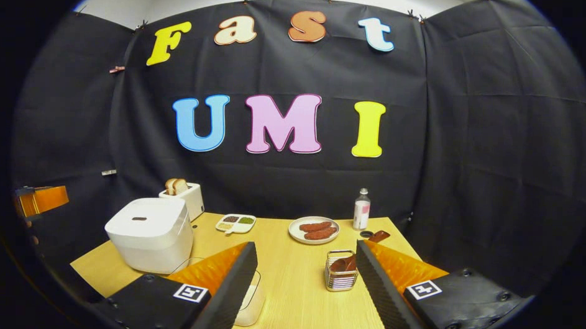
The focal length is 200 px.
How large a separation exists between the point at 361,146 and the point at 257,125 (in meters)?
0.529

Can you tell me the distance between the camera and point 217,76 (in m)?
0.856

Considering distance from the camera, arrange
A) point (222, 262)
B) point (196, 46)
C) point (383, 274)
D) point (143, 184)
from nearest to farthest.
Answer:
point (383, 274), point (222, 262), point (196, 46), point (143, 184)

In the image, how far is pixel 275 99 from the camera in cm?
90.3

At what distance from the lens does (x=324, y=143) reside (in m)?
0.952

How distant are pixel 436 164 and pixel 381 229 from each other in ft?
1.709

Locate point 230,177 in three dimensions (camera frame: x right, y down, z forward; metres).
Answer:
(-0.316, 0.074, 0.970)

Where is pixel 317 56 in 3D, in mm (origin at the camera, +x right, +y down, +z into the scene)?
(120, -628, 883)

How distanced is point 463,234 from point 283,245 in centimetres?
84.0

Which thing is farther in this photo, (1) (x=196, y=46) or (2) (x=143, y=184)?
(2) (x=143, y=184)

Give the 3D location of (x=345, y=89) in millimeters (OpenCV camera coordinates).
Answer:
(263, -431, 915)

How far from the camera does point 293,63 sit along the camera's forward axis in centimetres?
87.3

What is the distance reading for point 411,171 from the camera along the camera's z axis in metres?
0.992

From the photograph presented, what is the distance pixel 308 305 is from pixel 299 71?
1045 mm

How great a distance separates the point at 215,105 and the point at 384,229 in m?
1.001

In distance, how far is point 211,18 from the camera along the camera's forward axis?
2.487ft

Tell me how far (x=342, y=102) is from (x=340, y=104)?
1.3cm

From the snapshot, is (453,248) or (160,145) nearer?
(453,248)

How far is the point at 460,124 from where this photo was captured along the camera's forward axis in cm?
70.8

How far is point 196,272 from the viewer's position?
0.089 metres

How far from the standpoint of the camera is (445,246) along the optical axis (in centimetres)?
71.5

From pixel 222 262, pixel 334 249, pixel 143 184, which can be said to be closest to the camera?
pixel 222 262

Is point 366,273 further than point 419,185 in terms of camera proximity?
No
